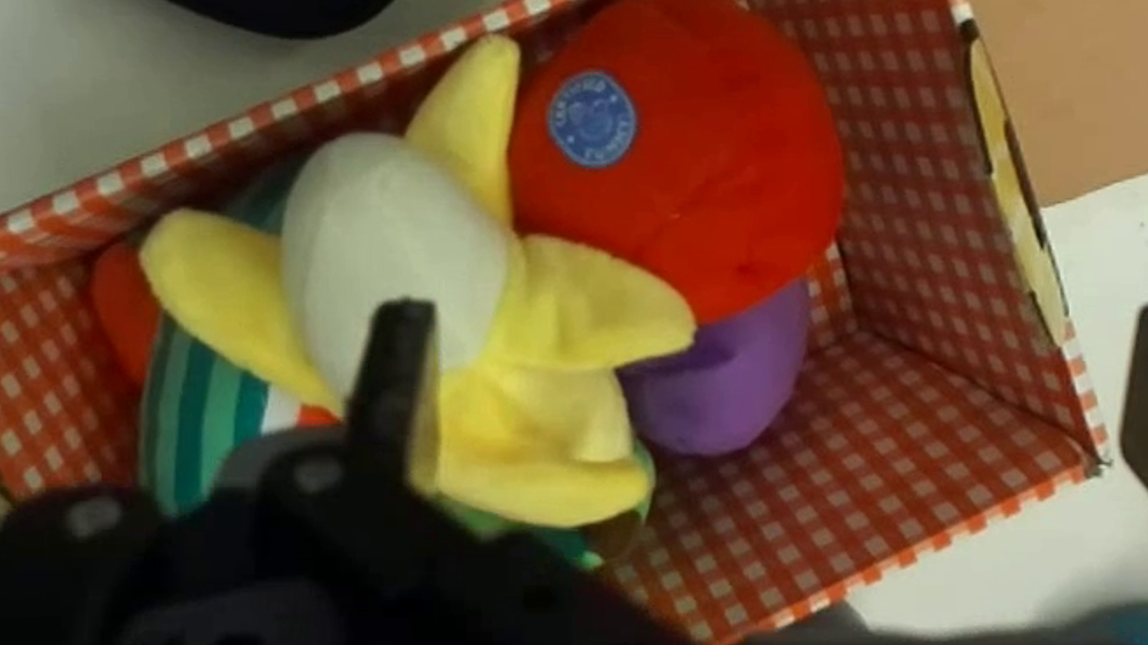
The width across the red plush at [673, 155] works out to 7.8 cm.
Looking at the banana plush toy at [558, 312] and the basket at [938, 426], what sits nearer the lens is the banana plush toy.
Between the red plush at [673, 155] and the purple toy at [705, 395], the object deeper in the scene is the purple toy.
